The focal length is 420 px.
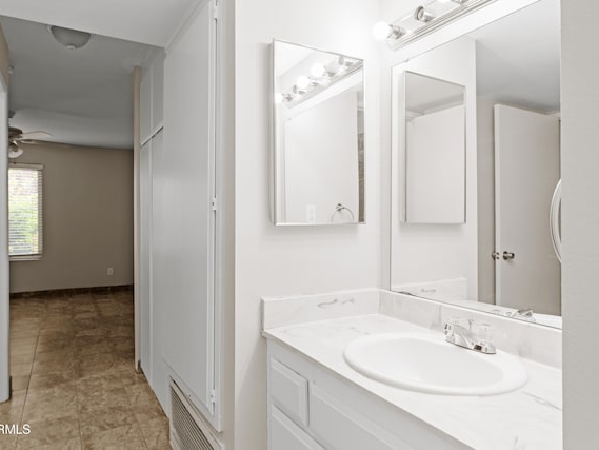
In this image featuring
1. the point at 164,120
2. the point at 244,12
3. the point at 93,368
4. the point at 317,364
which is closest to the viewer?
the point at 317,364

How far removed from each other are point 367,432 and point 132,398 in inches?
95.6

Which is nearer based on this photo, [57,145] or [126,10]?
[126,10]

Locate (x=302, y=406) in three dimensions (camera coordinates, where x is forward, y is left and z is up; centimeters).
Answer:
(133, -1, -57)

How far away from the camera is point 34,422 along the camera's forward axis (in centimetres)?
261

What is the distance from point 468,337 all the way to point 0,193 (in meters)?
3.03

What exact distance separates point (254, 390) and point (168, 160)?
1308mm

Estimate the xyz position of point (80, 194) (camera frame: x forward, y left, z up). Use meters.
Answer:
(7.14, 3.75, 0.52)

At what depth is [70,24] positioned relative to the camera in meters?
2.04

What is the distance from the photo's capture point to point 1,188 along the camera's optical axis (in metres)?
2.84

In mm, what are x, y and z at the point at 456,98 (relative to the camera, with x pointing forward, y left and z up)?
(1607, -594, 479)

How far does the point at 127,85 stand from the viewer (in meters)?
4.02

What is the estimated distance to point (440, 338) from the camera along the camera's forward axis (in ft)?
4.81

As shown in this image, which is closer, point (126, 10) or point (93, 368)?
point (126, 10)

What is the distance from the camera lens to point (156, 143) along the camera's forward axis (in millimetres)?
2797

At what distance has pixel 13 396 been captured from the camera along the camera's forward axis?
2.97m

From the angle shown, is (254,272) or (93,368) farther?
(93,368)

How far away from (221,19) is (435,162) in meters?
1.01

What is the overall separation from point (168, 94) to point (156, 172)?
66 cm

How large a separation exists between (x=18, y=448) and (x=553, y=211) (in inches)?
112

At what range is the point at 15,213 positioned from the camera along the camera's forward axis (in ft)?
21.4

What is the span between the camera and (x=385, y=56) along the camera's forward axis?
186cm

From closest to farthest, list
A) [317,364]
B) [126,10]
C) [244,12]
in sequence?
[317,364]
[244,12]
[126,10]
